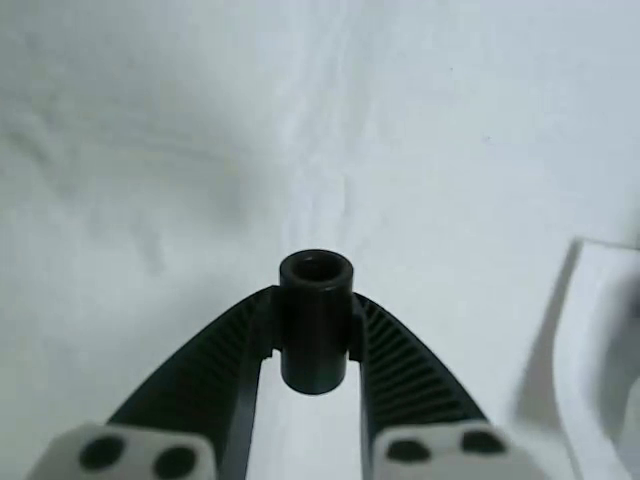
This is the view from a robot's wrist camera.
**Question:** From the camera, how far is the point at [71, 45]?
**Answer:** About 15.3cm.

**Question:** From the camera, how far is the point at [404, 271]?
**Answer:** About 18.2cm.

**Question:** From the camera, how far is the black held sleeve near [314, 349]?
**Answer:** About 12.6cm.

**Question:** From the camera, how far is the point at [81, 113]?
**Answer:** About 15.9cm.

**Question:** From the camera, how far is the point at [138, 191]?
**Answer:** About 16.7cm.

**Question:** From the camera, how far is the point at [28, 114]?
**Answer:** About 15.7cm.

